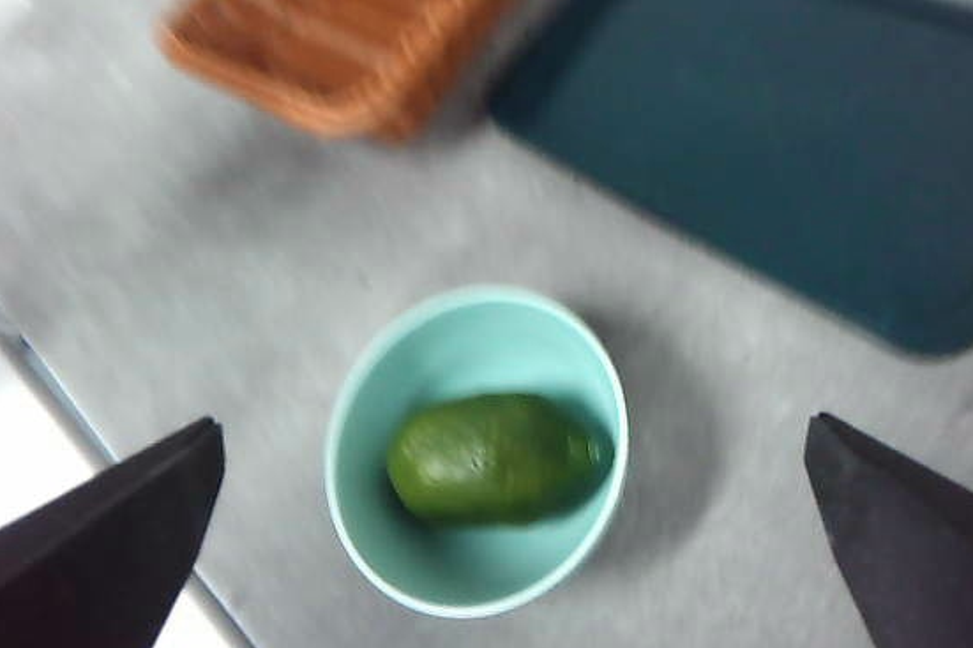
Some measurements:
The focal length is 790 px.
Q1. Estimate the camera's range to the bowl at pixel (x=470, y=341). [centimeters] Answer in a sentence.
A1. The bowl sits about 34.2 centimetres away.

Q2. Is the robot's tool lined up with the bowl, allowing 4 centimetres of error? True or false?
A2. False.

Q3. In the left-right direction, how far is the basket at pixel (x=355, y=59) from the fingers, in centimeters? Tell me briefly.
A3. 9.6 centimetres left, approximately.

Q4. For the next grasp on the dark tray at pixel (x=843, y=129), shift left or shift right? Answer in a sentence.
A4. Pretty sure it's right.

Q5. In the wrist camera, up or down from the end effector centerline, how far is the basket, in centimeters? Answer in a sentence.
A5. Offset is 0.5 centimetres up.

Q6. In the direction the gripper is pointing, how far off is the dark tray, in centimeters? Tell me briefly.
A6. Still 24.8 centimetres.

